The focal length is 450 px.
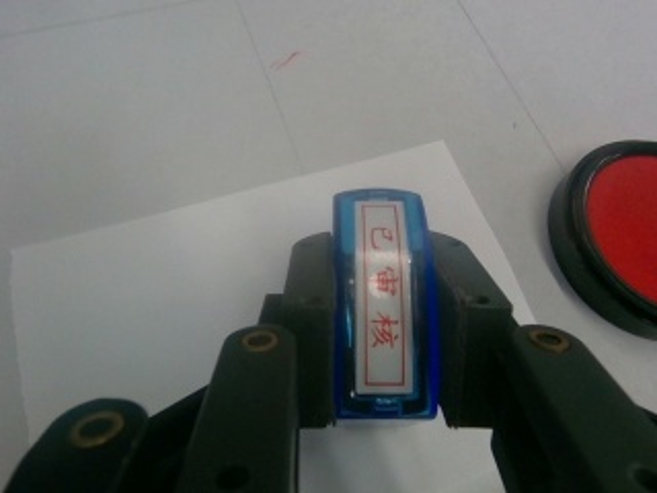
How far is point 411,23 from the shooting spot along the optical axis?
0.605ft

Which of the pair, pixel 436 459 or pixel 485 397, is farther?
pixel 436 459

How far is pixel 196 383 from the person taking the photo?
0.416 feet

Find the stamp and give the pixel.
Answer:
(384, 302)

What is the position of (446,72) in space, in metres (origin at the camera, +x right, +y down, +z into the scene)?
(0.047, -0.069, 0.176)

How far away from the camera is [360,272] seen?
7.6 centimetres

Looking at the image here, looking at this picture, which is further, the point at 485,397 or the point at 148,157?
the point at 148,157

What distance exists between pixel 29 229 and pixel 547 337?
0.485 feet

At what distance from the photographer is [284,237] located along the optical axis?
5.71 inches

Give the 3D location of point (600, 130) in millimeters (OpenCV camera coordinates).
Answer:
(106, -45, 171)

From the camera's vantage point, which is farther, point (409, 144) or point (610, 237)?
point (409, 144)

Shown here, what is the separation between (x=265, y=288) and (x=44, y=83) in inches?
4.40

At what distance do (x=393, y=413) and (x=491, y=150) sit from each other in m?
0.12

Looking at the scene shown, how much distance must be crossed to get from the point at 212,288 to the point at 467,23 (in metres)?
0.15

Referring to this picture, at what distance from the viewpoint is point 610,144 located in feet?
0.51

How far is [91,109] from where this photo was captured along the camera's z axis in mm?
158

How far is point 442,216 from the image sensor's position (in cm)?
15.2

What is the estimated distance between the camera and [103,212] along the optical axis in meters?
0.14
